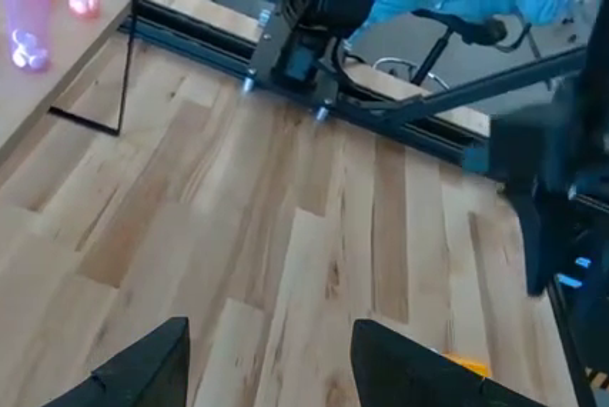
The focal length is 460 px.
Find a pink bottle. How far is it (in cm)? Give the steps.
Position in the image: (23, 33)
Edges: (9, 36), (49, 36)
Span in the image = 49 - 9 = 40 px
True span ≈ 2.3 cm
Depth = focal length * true span / span in the image = 460 * 2.3 / 40 = 26.4 cm
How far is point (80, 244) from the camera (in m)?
0.401
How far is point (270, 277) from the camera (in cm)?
43.8
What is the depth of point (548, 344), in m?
0.489
